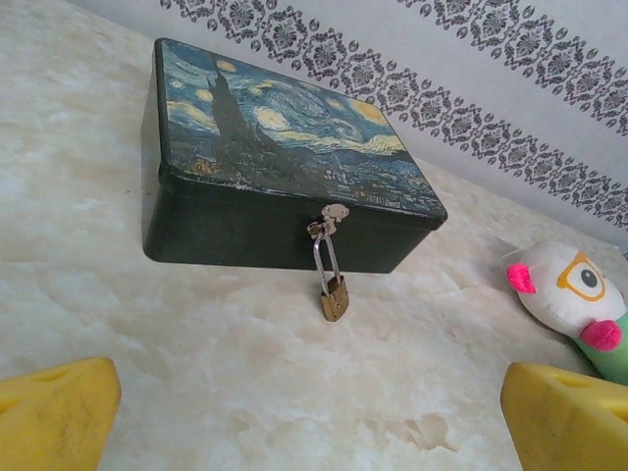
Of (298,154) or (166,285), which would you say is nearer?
(166,285)

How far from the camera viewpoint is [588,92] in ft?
1.84

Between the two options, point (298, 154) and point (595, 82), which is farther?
point (595, 82)

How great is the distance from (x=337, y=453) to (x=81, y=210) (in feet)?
0.81

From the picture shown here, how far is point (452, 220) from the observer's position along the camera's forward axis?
0.53 m

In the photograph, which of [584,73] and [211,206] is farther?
[584,73]

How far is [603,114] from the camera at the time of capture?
0.59 m

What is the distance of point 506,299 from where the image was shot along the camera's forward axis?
45.7 centimetres

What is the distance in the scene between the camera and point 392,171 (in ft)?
1.14

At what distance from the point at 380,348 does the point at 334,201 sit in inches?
5.18

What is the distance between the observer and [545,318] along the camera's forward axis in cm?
42.5

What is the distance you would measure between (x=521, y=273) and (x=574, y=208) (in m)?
0.39

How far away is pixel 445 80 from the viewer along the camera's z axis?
0.55 meters

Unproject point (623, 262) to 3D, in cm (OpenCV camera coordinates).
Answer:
(60.5, 4.5, 73.0)

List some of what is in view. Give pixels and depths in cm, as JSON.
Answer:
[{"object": "padlock", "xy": [334, 298], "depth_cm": 30.5}]

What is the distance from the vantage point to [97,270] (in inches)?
10.09

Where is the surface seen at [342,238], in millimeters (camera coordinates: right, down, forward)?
(29, 0, 317)

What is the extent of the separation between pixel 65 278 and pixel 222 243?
10.2 cm
